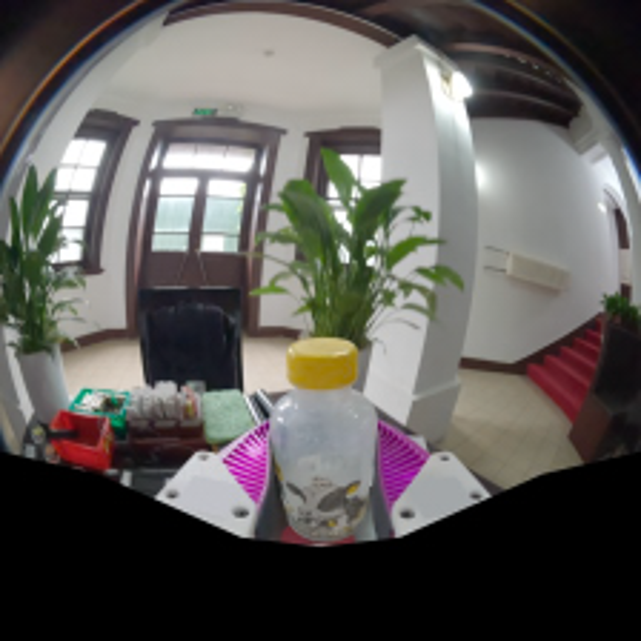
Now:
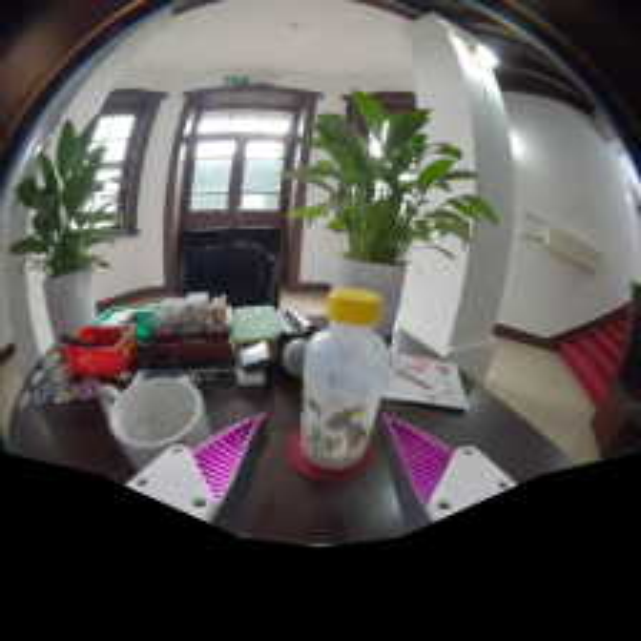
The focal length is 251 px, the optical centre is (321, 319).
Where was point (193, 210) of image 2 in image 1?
[154, 250]
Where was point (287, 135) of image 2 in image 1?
[249, 174]
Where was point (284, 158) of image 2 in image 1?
[245, 198]
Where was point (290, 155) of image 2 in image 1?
[250, 196]
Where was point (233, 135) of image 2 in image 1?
[196, 172]
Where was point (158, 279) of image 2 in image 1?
[121, 321]
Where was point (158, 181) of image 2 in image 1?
[122, 218]
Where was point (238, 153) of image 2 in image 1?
[201, 190]
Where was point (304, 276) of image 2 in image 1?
[264, 320]
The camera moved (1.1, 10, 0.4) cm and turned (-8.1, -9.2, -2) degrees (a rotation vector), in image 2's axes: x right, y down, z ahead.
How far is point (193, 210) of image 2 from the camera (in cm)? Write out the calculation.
Match in image 1: (154, 250)
Lens distortion: too large to triangulate
Depth by eye ≈ 288.8 cm
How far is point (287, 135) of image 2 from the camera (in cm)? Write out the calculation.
Match in image 1: (249, 174)
Lens distortion: too large to triangulate
Depth by eye ≈ 280.5 cm
